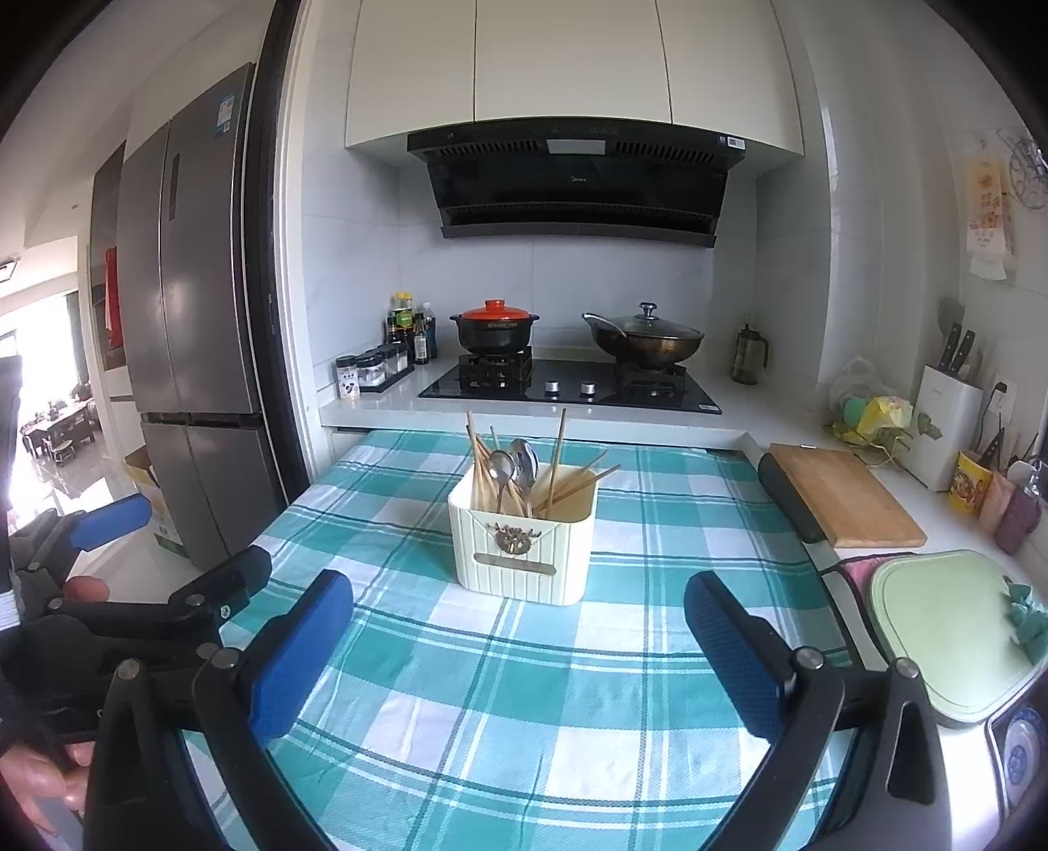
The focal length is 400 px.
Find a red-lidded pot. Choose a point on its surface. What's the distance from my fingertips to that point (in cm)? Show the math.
Where the fingertips would meet: at (520, 563), depth: about 12.9 cm
Red-lidded pot: at (492, 329), depth: about 104.5 cm
Forward = object depth - fingertip depth = 104.5 - 12.9 = 91.6 cm
Right of the fingertips: about -6.5 cm
Down from the fingertips: about -36.5 cm
Straight-line distance = sqrt(forward^2 + right^2 + down^2) = sqrt(91.6^2 + (-6.5)^2 + (-36.5)^2) = 98.8 cm
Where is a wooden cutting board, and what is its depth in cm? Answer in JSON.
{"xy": [857, 512], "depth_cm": 45.3}
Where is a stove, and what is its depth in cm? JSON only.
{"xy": [518, 376], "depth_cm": 109.6}
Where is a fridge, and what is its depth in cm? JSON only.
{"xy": [216, 470], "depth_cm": 105.9}
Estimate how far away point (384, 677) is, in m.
0.360
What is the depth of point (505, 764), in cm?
27.5
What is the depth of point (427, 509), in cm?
65.0
